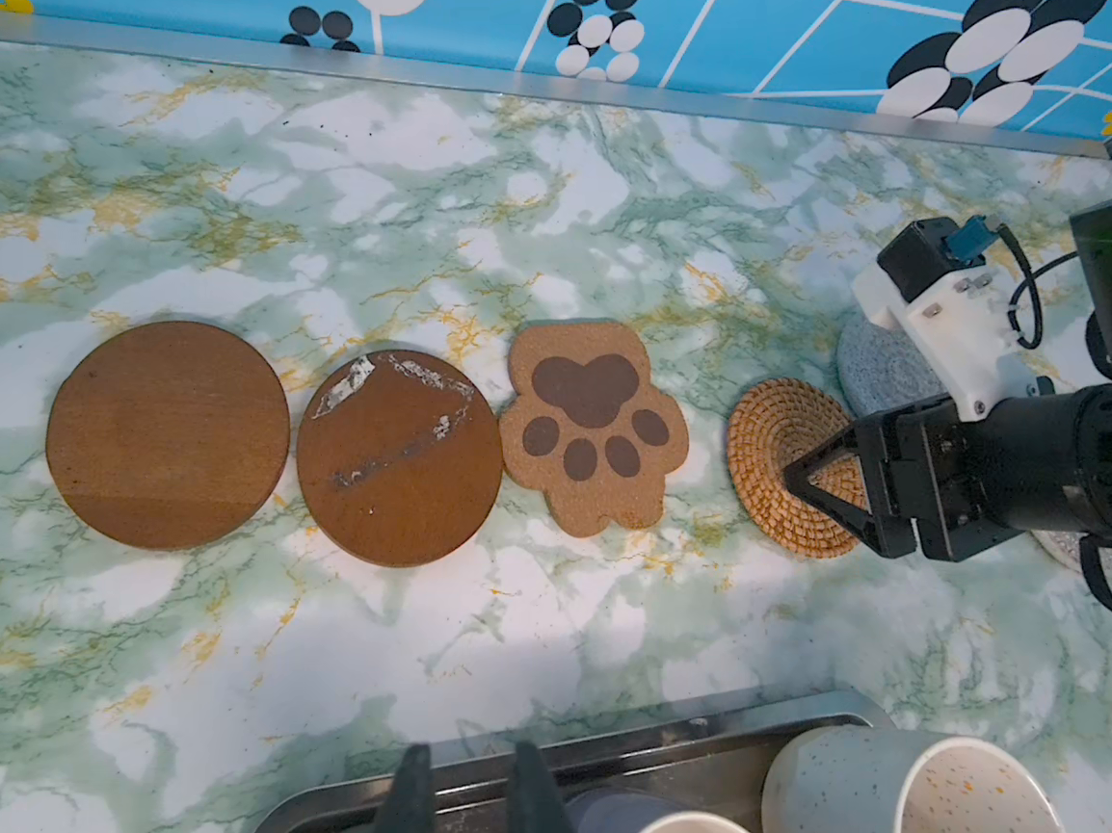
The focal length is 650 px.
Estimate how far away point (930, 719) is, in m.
0.38
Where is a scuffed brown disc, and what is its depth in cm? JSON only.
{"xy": [168, 417], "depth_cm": 32.0}
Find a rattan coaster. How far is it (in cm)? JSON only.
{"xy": [784, 417], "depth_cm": 41.1}
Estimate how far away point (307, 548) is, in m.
0.33
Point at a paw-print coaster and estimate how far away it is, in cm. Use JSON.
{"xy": [592, 429], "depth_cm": 37.7}
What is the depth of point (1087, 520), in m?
0.27
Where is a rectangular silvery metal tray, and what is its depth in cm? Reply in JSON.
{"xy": [701, 758], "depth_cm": 33.5}
